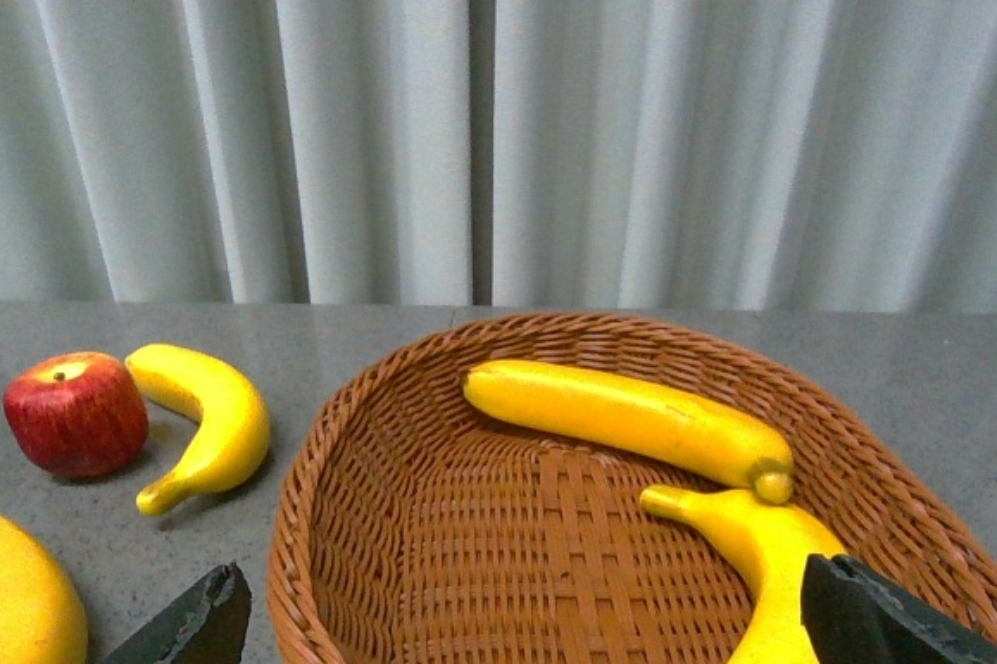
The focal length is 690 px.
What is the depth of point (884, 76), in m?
0.54
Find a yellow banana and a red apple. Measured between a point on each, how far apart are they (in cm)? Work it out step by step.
Yellow banana: pixel (683, 430), depth ≈ 34.4 cm
Red apple: pixel (75, 409), depth ≈ 36.3 cm
Offset across the image ≈ 31.7 cm
Depth offset = 36.3 - 34.4 = 1.9 cm
Straight-line distance = sqrt(offset across the image^2 + depth offset^2) = sqrt(31.7^2 + 1.9^2) = 31.8 cm
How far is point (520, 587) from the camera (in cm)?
29.9
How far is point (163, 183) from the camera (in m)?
0.62
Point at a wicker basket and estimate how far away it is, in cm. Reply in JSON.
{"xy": [504, 638], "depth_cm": 27.4}
